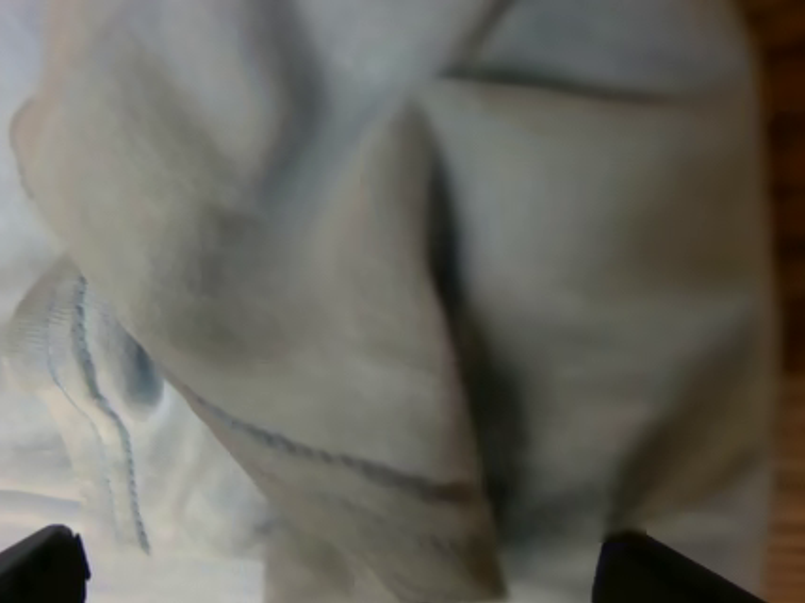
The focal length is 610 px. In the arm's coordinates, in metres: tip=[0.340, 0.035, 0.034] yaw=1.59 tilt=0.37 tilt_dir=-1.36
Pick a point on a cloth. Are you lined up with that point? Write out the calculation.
Cloth: pixel (402, 206)
Spot straight below the gripper: (411, 412)
Offset right in the image ~ 0.001 m
Offset up in the image ~ 0.049 m
Image right, in the arm's axes = (cos(yaw), sin(yaw)) = (cos(1.59), sin(1.59)) = (-0.019, 1.000)
Image up, in the arm's axes = (-sin(yaw), cos(yaw)) = (-1.000, -0.019)
Move = offset right * image right + offset up * image up = 0.001 * (-0.019, 1.000) + 0.049 * (-1.000, -0.019) = (-0.049, 0.000) m
Goal = tip + move = (0.340, 0.035) + (-0.049, 0.000) = (0.291, 0.035) m
Distance to move = sqrt((-0.049)**2 + 0.000**2) = 0.049 m
Lined up (within 0.02 m)? 0.049 >= 0.02, so no
